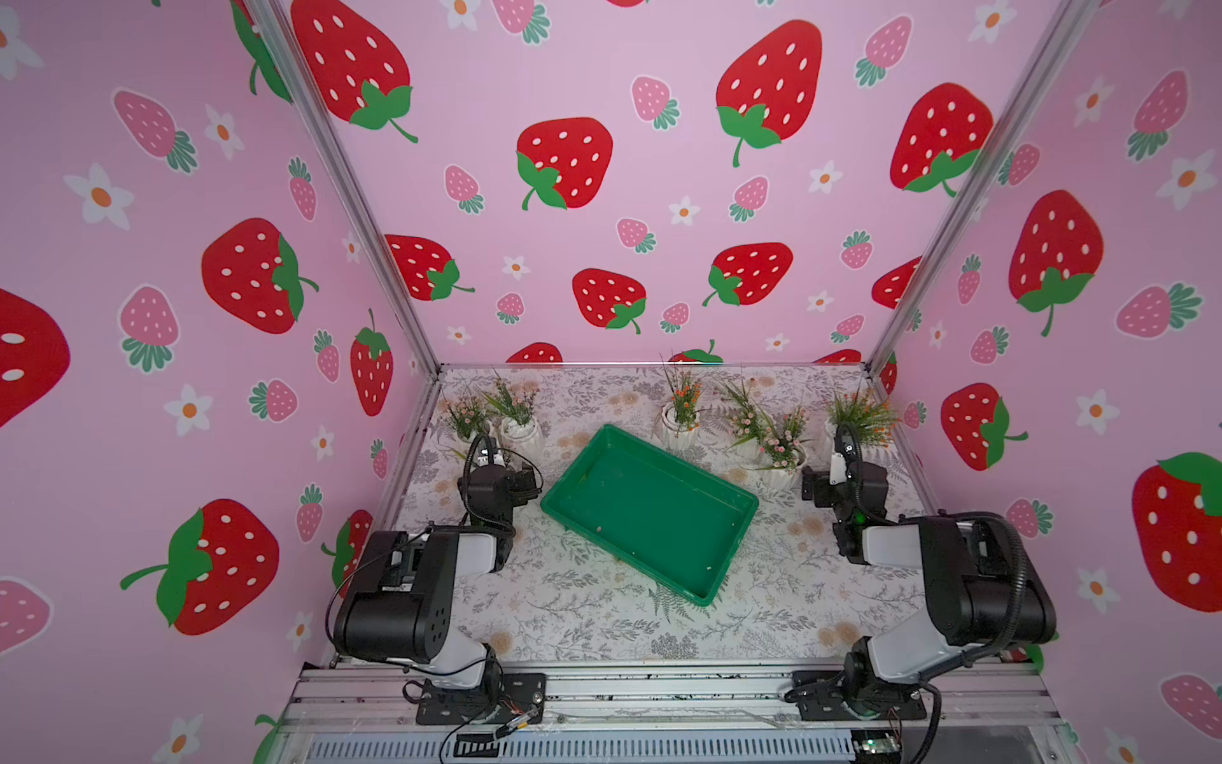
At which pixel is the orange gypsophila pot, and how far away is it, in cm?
(680, 419), 104.3 cm
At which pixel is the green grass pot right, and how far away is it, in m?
(866, 417), 0.962 m
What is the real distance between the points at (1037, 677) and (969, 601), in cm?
53.3
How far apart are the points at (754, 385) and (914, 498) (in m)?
0.435
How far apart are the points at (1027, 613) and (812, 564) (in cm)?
45.4
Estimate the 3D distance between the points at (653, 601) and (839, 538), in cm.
34.5
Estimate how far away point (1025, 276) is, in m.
0.795
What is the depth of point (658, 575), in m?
0.825
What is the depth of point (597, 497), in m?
0.989
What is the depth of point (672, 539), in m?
0.873
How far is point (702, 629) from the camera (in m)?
0.824
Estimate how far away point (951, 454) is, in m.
0.961
